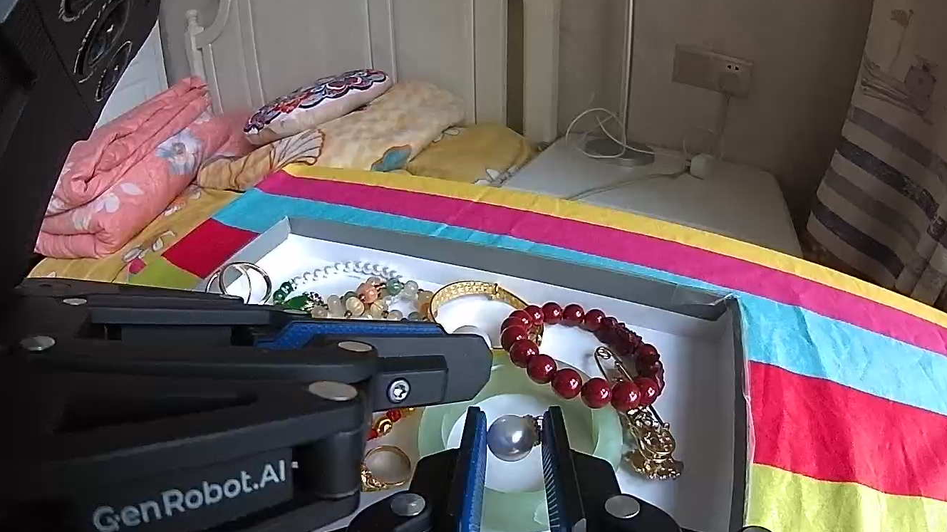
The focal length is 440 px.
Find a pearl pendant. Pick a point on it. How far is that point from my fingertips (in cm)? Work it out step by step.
Where the fingertips would meet: pixel (516, 435), depth ~ 12.9 cm
Pearl pendant: pixel (514, 436), depth ~ 11.5 cm
Ahead = object depth - fingertip depth = 11.5 - 12.9 = -1.4 cm
Right of the fingertips ~ 0.0 cm
Down from the fingertips ~ -0.4 cm
Distance = sqrt(ahead**2 + right**2 + down**2) = sqrt((-1.4)**2 + 0.0**2 + (-0.4)**2) = 1.5 cm
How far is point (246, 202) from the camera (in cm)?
37.9
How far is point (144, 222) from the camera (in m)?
0.745
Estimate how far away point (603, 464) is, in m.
0.093
